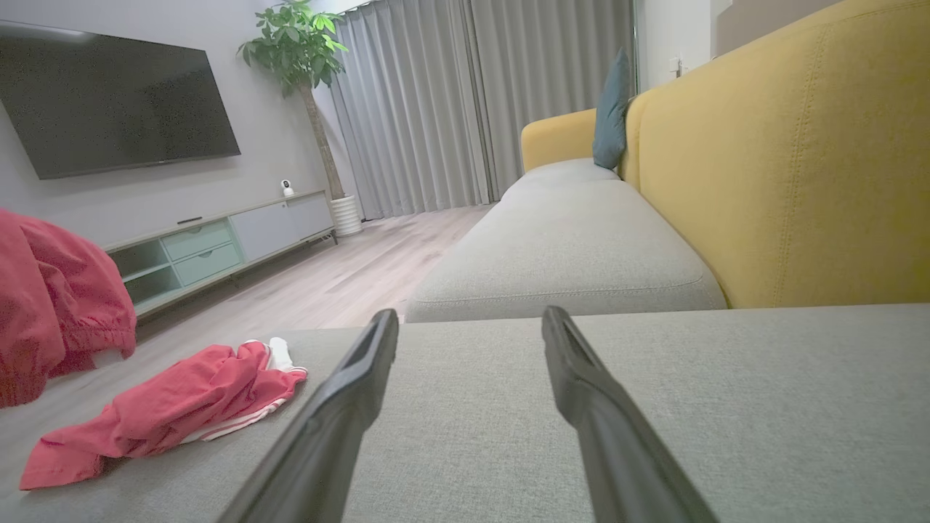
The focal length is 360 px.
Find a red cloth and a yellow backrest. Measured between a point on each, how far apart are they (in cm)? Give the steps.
Red cloth: at (218, 391), depth ≈ 33.6 cm
Yellow backrest: at (776, 160), depth ≈ 42.9 cm
Offset across the image ≈ 67.1 cm
Depth offset = 42.9 - 33.6 = 9.3 cm
Total distance = sqrt(offset across the image^2 + depth offset^2) = sqrt(67.1^2 + 9.3^2) = 67.7 cm
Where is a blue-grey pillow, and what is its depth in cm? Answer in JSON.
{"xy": [615, 96], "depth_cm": 158.3}
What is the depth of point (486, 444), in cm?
26.6
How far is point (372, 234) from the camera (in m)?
3.330
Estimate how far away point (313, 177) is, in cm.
346.7
